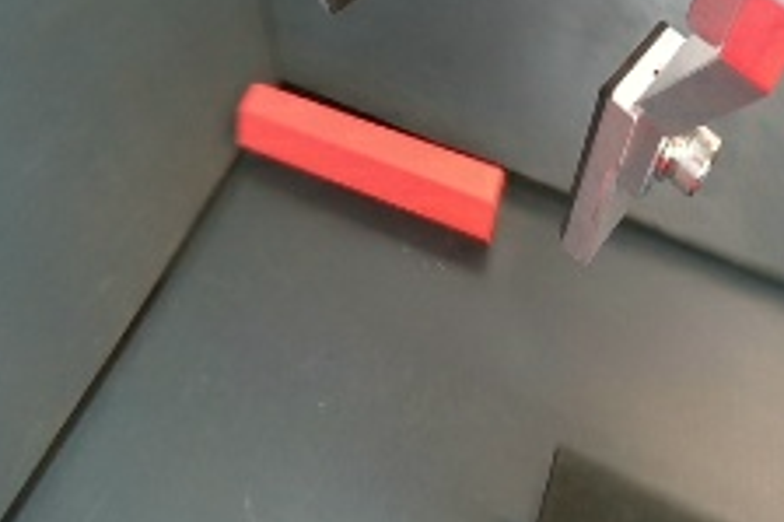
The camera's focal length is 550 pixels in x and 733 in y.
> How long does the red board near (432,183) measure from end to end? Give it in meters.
Estimated 0.148 m.
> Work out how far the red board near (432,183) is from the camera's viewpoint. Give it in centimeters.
28.6 cm, roughly.
